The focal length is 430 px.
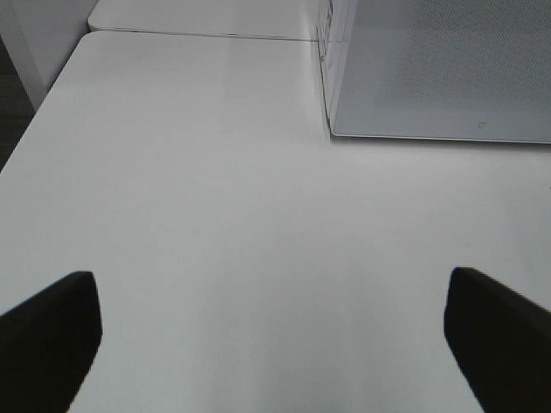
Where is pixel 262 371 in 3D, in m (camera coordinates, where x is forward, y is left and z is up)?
(0.348, 0.010, -0.130)

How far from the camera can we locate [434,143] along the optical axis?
53.0 centimetres

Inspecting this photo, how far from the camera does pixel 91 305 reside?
0.116 meters

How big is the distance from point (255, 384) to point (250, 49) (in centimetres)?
50.2

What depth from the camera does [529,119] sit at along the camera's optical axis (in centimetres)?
49.4

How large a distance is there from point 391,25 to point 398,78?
0.061 m

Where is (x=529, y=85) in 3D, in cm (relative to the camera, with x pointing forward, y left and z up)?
(46.0, -27.1, 13.0)

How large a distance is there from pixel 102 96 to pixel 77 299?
52.9 centimetres

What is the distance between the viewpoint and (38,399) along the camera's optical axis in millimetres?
93

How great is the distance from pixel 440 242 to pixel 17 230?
41.8cm

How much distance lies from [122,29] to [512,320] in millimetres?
739

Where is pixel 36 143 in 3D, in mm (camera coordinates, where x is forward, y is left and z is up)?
(510, 283, 75)

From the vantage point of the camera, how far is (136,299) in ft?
1.258

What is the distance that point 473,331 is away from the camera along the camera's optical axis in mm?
109

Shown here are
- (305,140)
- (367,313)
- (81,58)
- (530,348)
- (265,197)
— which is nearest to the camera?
(530,348)

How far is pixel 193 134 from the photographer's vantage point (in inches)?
20.92

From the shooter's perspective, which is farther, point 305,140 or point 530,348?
point 305,140

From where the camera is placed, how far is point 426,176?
0.494 meters

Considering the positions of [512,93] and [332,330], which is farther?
[512,93]

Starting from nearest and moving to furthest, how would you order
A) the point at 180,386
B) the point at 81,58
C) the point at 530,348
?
the point at 530,348, the point at 180,386, the point at 81,58

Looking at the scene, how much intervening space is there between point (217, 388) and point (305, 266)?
0.132 meters

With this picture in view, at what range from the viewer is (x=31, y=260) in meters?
0.405

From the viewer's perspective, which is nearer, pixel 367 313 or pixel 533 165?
pixel 367 313
